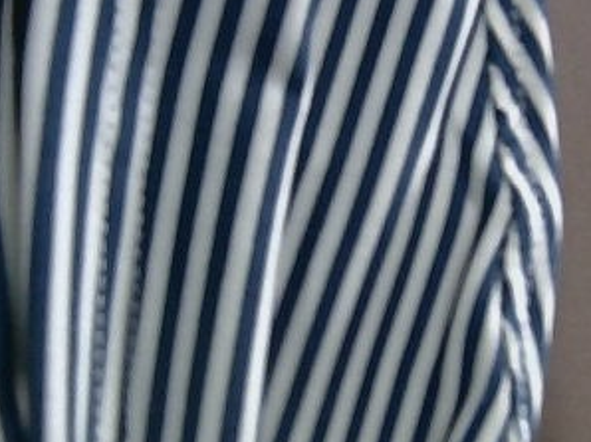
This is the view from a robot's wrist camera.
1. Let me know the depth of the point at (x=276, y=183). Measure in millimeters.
~146 millimeters
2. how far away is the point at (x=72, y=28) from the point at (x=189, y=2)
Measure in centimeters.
~1.8 centimeters
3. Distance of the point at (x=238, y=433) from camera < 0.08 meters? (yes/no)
no
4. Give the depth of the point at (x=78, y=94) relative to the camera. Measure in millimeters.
~140 millimeters
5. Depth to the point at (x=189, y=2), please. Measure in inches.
~5.7 inches
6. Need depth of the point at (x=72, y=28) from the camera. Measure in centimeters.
~14.0 centimeters
